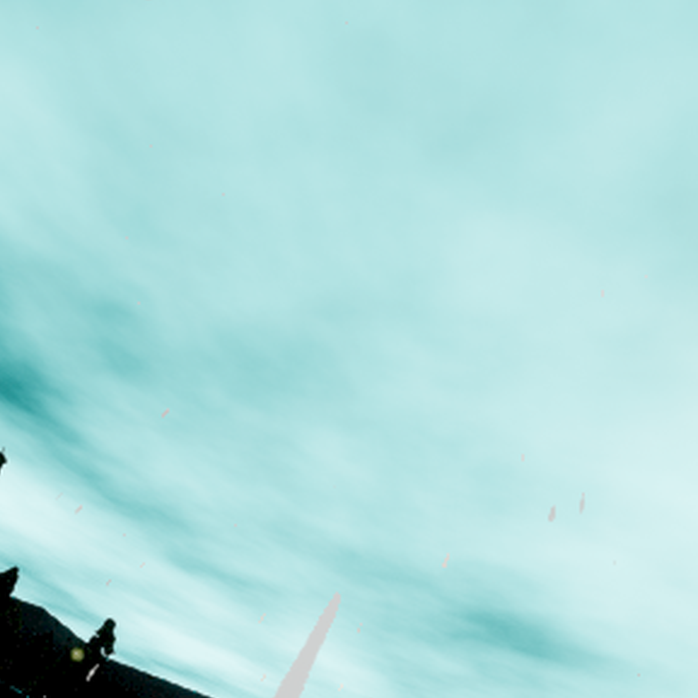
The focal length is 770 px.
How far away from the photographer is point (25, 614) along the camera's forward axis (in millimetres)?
73950

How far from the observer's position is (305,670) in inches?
29.5

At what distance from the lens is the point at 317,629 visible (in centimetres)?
79

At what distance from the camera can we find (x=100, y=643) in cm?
6141
